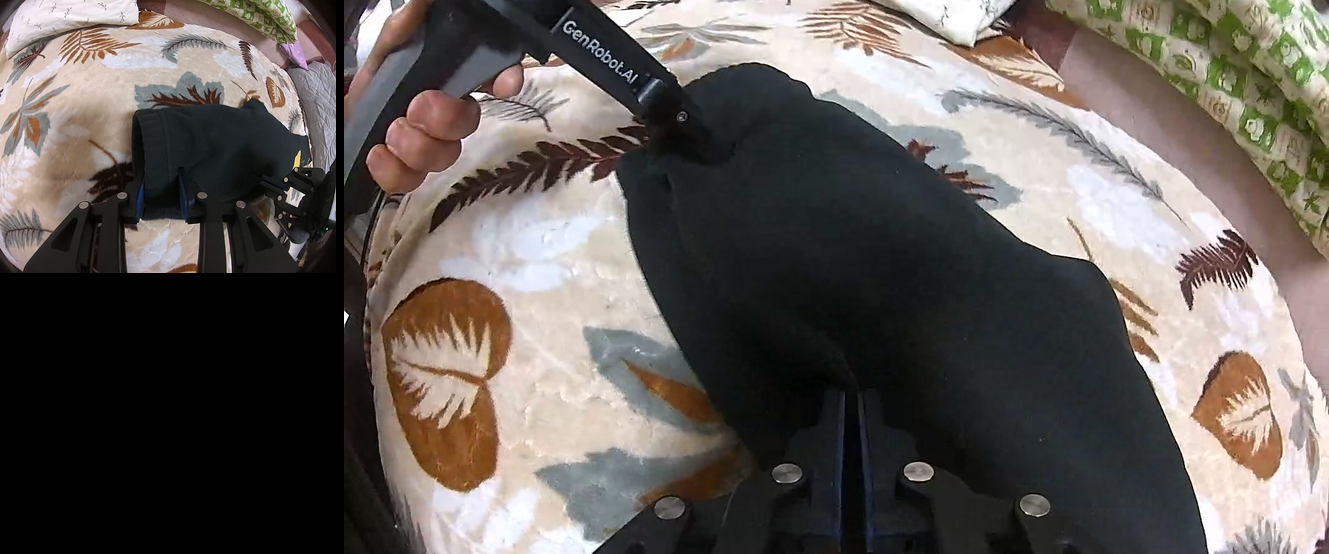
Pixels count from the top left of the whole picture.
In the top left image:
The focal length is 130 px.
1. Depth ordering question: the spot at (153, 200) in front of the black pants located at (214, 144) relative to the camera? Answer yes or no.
yes
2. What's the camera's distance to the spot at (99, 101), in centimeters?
Around 14.6 cm.
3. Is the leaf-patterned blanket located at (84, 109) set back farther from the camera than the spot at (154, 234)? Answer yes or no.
yes
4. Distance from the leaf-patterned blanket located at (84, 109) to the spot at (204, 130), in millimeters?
Looks like 147 mm.
